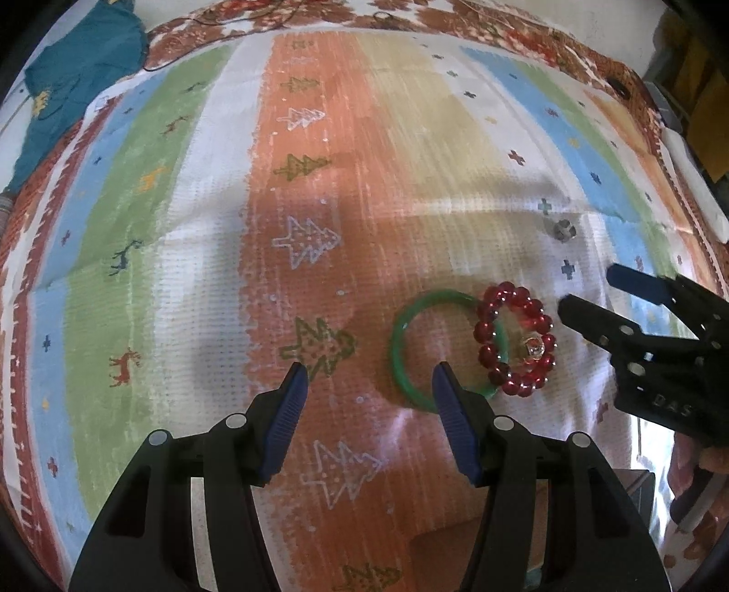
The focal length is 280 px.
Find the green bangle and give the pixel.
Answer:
[401,346]

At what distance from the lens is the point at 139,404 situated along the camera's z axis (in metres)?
0.12

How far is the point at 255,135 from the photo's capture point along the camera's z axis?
0.642 ft

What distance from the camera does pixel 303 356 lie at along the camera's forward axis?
146mm

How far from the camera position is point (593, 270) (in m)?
0.18

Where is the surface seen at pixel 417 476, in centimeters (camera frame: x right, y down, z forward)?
(2.6, 9.7, 13.1)

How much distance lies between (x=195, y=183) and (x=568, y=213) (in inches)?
12.49

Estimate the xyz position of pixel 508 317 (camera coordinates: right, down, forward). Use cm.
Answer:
(9.0, 1.1, 16.5)

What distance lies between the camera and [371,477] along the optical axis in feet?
0.42

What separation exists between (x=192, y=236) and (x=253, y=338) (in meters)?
0.09

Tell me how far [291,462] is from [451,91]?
1.221 ft

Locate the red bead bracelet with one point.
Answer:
(515,337)

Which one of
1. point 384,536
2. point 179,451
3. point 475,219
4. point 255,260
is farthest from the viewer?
point 475,219

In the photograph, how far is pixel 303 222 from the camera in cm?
17.3

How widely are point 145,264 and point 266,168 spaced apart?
115 mm

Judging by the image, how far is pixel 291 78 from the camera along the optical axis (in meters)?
0.23

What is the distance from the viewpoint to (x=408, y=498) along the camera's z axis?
0.412 feet

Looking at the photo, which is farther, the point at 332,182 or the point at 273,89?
the point at 273,89

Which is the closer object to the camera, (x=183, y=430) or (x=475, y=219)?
(x=183, y=430)
